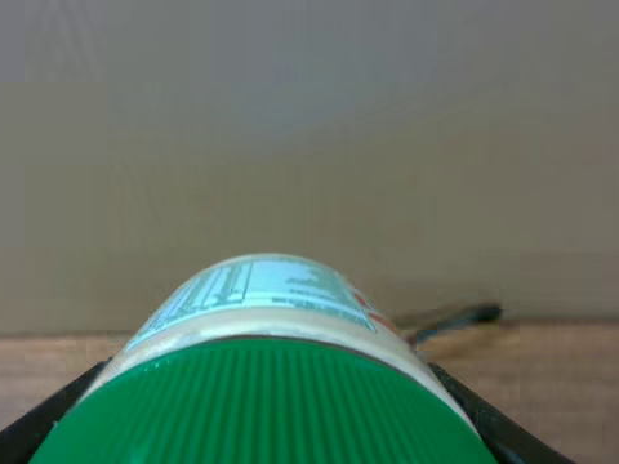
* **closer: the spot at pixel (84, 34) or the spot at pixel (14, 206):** the spot at pixel (84, 34)
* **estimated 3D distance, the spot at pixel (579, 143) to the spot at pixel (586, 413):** 13.1 cm
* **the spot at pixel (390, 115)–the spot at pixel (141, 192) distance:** 11.2 cm
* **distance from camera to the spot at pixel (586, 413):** 21.2 cm
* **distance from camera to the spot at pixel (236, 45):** 14.5 cm
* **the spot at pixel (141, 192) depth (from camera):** 18.4 cm
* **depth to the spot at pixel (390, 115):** 16.1 cm
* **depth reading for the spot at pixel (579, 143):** 16.9 cm
